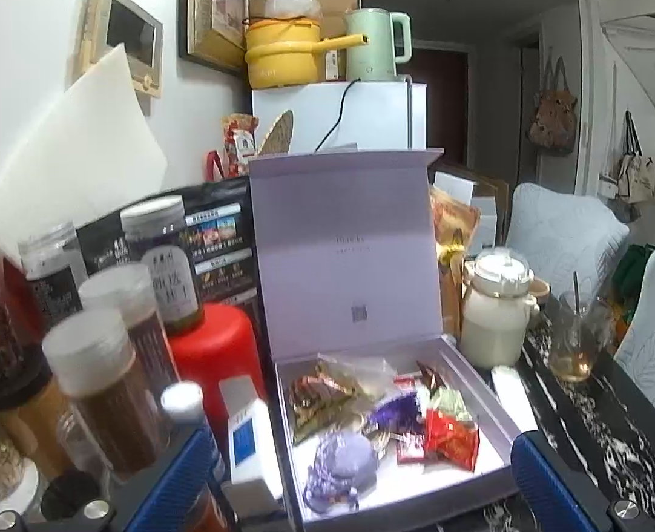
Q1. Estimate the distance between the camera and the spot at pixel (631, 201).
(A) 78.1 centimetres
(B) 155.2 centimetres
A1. B

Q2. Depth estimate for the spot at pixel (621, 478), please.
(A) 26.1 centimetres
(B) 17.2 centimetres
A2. A

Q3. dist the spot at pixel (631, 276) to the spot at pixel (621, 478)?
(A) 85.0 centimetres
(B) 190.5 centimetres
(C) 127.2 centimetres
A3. B

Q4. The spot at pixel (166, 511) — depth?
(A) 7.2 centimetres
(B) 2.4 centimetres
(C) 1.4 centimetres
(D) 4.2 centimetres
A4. A

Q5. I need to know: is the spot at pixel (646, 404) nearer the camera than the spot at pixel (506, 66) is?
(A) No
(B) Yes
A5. B

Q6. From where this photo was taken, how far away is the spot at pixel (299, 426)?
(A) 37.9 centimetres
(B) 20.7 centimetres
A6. A

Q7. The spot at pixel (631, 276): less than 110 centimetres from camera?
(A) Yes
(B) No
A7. B

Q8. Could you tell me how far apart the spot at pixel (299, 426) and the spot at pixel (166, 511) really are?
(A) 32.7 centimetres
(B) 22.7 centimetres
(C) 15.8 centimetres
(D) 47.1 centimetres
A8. A

